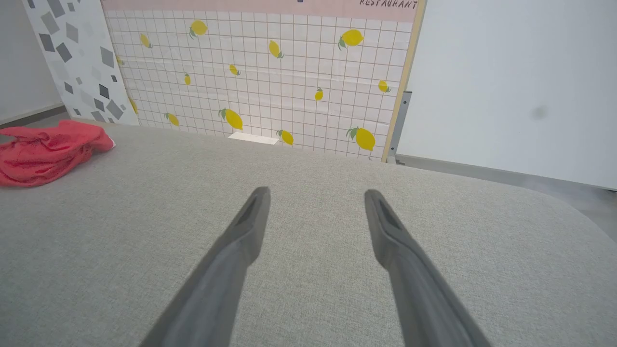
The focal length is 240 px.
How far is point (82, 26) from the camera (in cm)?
103.5
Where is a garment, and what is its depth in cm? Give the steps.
Pixel: (48, 149)
Endpoints: (52, 127), (59, 178)
Size in the image = sqrt((59 - 52)^2 + (178 - 127)^2) = 51 px
Physical size ≈ 8.4 cm
Depth = focal length * physical size / size in the image = 240 * 8.4 / 51 = 39.5 cm
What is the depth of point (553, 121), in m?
0.883
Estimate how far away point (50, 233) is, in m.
0.282
